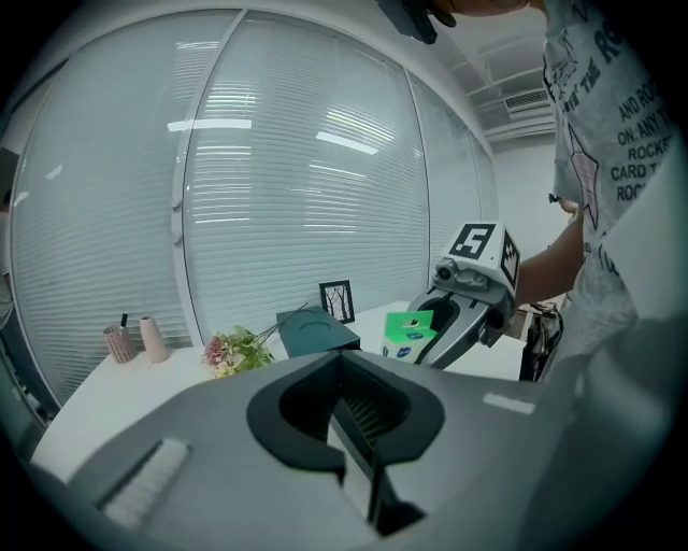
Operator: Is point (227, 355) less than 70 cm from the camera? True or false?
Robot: True.
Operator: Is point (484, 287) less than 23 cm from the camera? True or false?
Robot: True.
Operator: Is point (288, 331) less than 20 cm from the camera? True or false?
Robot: False.
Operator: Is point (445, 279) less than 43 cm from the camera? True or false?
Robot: True.
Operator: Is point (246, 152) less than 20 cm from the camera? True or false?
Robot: False.
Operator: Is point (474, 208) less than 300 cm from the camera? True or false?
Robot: True.
